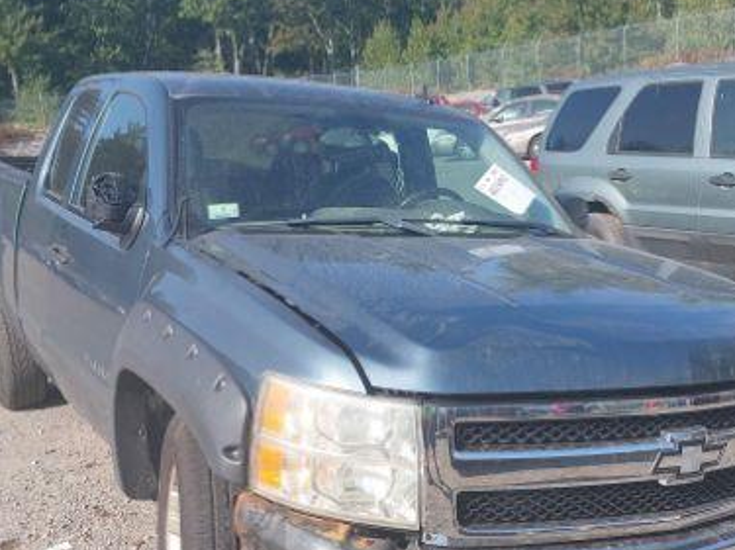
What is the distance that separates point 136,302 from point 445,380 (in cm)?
138

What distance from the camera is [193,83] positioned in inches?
169

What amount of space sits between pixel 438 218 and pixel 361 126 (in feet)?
1.72

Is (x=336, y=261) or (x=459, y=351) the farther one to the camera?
(x=336, y=261)

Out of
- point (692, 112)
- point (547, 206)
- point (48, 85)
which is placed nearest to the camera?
point (547, 206)

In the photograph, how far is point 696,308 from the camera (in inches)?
124

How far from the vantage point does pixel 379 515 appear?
262cm

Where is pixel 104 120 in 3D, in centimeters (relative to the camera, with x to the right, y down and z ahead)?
(-111, -65, 466)

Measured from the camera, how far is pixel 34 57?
69.4 m

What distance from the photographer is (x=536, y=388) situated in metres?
2.65

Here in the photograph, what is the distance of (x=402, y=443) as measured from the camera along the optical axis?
2.59 meters

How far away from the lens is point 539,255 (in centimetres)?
365

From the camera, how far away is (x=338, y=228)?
149 inches

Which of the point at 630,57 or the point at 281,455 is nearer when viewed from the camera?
the point at 281,455

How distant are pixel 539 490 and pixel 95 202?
191 centimetres

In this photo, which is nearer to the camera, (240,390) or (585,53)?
(240,390)

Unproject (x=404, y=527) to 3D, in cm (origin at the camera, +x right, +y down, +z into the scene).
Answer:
(9, 62, 262)

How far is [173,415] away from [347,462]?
3.01 feet

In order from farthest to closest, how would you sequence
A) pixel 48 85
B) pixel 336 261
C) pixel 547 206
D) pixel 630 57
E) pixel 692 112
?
pixel 48 85 > pixel 630 57 > pixel 692 112 > pixel 547 206 > pixel 336 261

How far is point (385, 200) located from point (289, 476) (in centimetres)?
164

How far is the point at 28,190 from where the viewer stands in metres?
5.24

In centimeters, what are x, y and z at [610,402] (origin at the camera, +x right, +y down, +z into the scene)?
(62, 32, 271)

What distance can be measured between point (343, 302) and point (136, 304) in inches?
35.7
